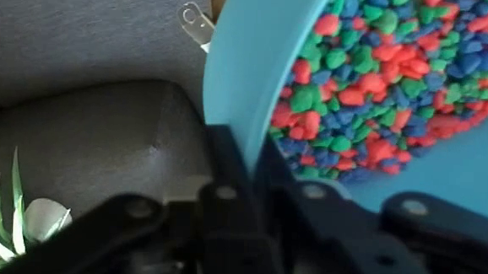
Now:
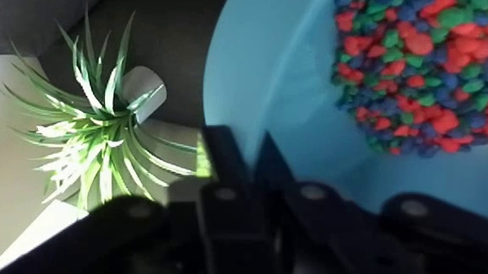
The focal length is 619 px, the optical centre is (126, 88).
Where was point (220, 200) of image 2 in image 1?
on the gripper
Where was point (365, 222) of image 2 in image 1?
on the gripper
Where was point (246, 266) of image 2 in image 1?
on the gripper
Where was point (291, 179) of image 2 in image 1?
on the gripper
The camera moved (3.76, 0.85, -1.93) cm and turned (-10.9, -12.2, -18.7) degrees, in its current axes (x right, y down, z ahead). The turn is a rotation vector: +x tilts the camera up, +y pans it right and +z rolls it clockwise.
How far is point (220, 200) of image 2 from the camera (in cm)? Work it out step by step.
Same point in image 1: it moves with the camera, so can't triangulate
Estimated depth ~ 12.5 cm
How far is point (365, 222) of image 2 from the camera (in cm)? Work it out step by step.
Same point in image 1: it moves with the camera, so can't triangulate
Estimated depth ~ 11.7 cm
